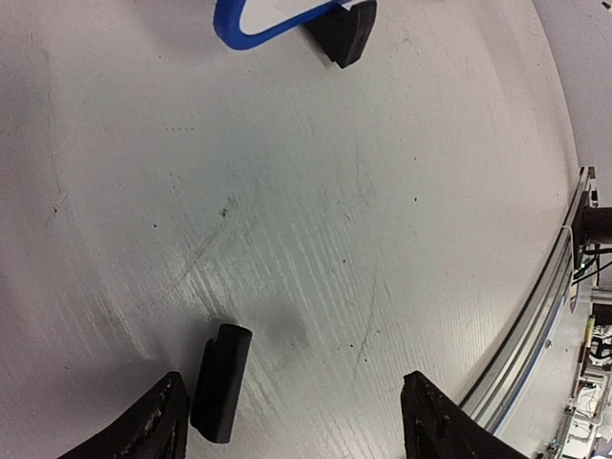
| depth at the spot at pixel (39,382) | 2.8 inches |
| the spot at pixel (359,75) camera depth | 5.7 inches |
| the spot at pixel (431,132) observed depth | 6.9 inches |
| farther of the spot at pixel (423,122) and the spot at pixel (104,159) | the spot at pixel (423,122) |
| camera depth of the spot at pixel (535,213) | 11.3 inches |
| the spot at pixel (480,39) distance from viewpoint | 9.2 inches |
